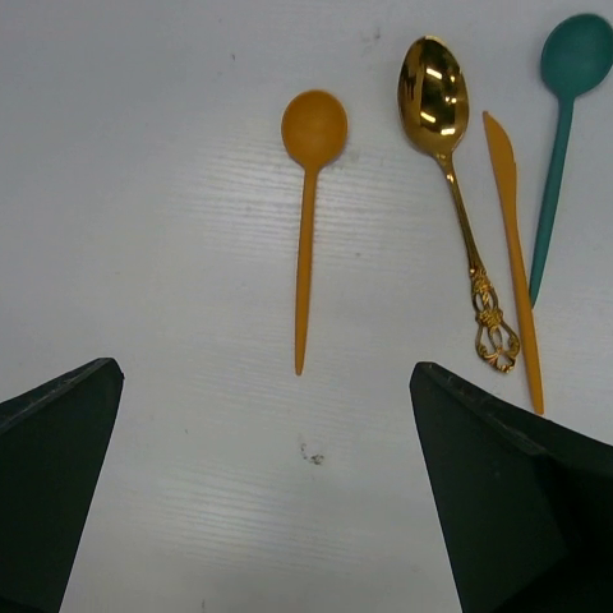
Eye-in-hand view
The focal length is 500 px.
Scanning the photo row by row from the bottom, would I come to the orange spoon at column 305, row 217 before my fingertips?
no
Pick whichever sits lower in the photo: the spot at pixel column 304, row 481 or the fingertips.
the spot at pixel column 304, row 481
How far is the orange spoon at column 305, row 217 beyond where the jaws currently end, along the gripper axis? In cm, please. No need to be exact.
17cm
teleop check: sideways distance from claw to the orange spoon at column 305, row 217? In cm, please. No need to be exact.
right by 2cm
